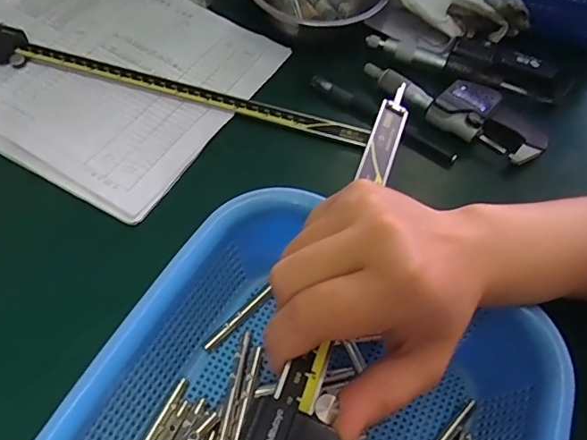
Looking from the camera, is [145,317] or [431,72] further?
[431,72]

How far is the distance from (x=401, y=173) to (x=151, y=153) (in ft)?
0.669

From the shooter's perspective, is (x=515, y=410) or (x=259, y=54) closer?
(x=515, y=410)

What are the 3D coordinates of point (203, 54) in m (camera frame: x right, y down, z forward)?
(-0.078, -0.144, 0.438)

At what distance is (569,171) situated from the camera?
43.2 centimetres

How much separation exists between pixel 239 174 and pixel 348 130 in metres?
0.109

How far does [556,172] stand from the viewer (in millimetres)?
428

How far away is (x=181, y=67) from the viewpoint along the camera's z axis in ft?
1.416

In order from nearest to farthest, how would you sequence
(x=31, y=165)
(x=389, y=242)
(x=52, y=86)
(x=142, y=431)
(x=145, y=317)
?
(x=389, y=242) < (x=145, y=317) < (x=142, y=431) < (x=31, y=165) < (x=52, y=86)

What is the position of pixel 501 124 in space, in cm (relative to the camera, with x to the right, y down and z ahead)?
(17.0, -7.8, 40.8)

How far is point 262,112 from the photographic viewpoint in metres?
0.409

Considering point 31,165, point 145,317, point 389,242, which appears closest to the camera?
point 389,242

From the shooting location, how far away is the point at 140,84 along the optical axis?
415 mm

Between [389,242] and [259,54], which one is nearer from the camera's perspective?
[389,242]

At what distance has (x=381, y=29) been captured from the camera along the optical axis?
47.4 centimetres

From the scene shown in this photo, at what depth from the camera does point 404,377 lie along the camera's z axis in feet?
0.643

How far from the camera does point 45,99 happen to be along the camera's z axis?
40.3cm

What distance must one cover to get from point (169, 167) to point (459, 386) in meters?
0.254

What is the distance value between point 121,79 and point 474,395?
355mm

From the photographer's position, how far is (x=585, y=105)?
433mm

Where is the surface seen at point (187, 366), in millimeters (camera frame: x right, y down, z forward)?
(-64, 88, 299)

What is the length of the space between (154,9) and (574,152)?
395 mm

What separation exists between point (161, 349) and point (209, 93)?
225 millimetres
